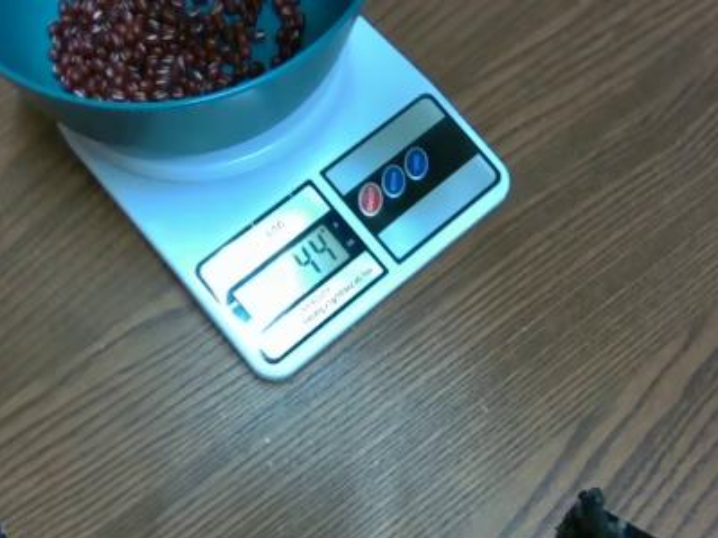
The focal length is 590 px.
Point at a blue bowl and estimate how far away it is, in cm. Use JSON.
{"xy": [184, 126], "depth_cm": 20.5}
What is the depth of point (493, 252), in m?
0.279
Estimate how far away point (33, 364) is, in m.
0.267
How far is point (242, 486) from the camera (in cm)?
25.2
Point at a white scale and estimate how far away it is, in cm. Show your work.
Pixel: (296, 222)
Endpoints: (166, 261), (409, 63)
Span in pixels = sqrt((409 - 166)**2 + (261 - 63)**2) = 313 px
Actual span ~ 15.0 cm
Distance from the camera = focal length * actual span / span in pixels = 590 * 15.0 / 313 = 28.3 cm
